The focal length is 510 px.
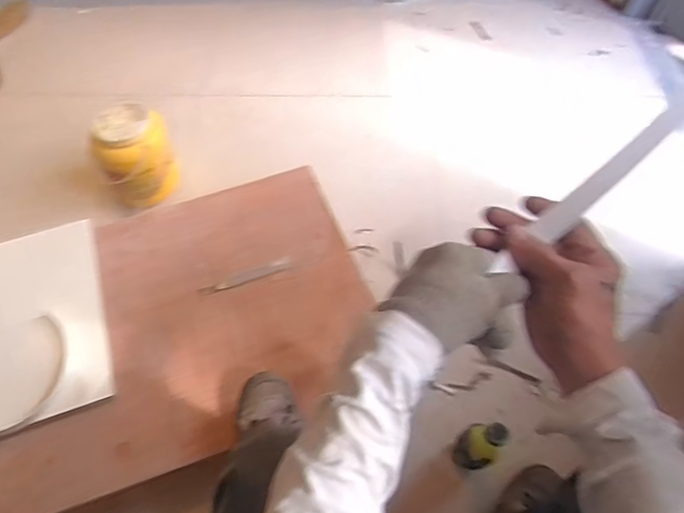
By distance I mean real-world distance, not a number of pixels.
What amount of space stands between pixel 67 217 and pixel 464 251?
5.133 feet

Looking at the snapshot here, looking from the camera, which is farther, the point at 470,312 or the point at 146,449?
the point at 146,449

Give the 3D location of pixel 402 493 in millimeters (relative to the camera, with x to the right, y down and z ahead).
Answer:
(91, 377, 872)

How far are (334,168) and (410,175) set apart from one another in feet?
0.667

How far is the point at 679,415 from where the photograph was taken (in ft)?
3.378

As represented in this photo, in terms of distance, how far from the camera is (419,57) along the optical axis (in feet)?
4.729

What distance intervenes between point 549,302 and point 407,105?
3.633 ft

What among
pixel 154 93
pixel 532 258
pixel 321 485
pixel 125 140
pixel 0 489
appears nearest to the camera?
pixel 321 485

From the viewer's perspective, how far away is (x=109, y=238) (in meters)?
0.931

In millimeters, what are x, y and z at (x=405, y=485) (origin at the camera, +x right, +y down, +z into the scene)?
(96, 368, 878)

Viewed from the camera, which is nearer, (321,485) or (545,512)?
(321,485)

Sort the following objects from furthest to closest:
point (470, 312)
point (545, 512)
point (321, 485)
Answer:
point (545, 512) → point (470, 312) → point (321, 485)

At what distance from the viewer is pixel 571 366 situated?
0.422 m

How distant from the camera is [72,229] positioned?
3.089 ft

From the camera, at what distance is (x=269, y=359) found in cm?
86.9

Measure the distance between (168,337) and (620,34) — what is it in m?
1.360

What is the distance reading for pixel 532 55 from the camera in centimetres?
148.1

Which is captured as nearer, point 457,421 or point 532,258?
point 532,258

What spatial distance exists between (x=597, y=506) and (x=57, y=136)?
163.9 cm

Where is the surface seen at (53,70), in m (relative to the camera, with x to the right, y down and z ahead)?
(-0.876, -0.563, 1.418)

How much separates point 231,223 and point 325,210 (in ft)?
0.612

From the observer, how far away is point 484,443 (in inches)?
30.27

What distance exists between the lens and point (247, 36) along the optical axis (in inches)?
59.27
